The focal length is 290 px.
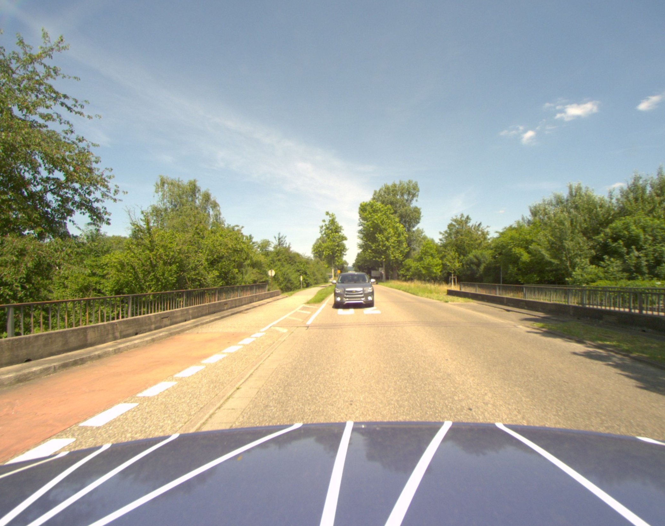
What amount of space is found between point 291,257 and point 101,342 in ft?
117

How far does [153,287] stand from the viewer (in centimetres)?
1639

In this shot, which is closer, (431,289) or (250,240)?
(431,289)

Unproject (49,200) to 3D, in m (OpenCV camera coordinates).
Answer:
(-8.73, -1.90, 9.71)

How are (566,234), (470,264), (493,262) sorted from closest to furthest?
(566,234) < (493,262) < (470,264)

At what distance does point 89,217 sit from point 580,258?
30.0 metres

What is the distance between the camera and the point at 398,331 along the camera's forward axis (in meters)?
7.96

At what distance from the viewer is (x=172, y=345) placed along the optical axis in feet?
23.5

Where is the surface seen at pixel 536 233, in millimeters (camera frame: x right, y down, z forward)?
(20184, -2884, 27591)

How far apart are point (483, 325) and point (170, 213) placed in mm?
34314

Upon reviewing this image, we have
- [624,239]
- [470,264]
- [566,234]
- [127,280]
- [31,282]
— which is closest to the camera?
[31,282]

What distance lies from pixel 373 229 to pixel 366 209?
4.42 meters

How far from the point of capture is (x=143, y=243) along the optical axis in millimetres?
18219

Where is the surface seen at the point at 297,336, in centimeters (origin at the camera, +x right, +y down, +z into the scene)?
(-93, 199, 785)

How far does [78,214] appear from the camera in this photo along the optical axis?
36.5ft

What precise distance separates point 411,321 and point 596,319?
5.20 m

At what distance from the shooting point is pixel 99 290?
58.0ft

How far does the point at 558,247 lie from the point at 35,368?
31062 mm

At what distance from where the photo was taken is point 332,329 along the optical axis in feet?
27.8

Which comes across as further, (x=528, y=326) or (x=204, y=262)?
(x=204, y=262)

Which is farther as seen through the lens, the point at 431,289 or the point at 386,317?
the point at 431,289

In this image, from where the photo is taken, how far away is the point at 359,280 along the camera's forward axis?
591 inches

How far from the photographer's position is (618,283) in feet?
57.5
